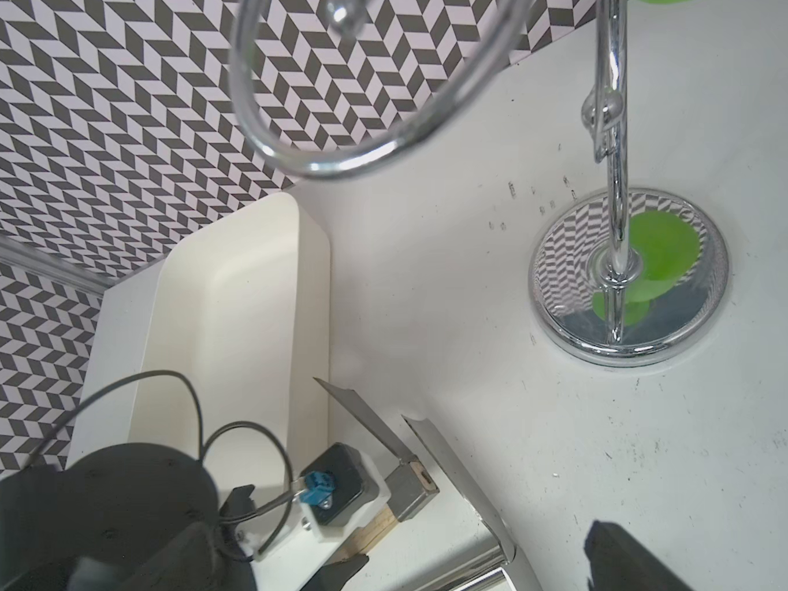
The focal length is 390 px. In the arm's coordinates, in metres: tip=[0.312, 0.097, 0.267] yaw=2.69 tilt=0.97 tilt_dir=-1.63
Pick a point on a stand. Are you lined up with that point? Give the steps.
Stand: at (668, 316)
Spot straight below the gripper: (531, 504)
Offset right in the image ≈ 0.113 m
Offset up in the image ≈ 0.117 m
Image right, in the arm's axes = (cos(yaw), sin(yaw)) = (cos(2.69), sin(2.69)) = (-0.900, 0.436)
Image up, in the arm's axes = (-sin(yaw), cos(yaw)) = (-0.436, -0.900)
Move = offset right × image right + offset up × image up = 0.113 × (-0.900, 0.436) + 0.117 × (-0.436, -0.900) = (-0.153, -0.056) m
New position = tip + move = (0.312, 0.097) + (-0.153, -0.056) = (0.159, 0.041) m
Length of the move = √((-0.153)² + (-0.056)²) = 0.163 m
Lined up (within 0.02 m)? 0.163 ≥ 0.02, so no
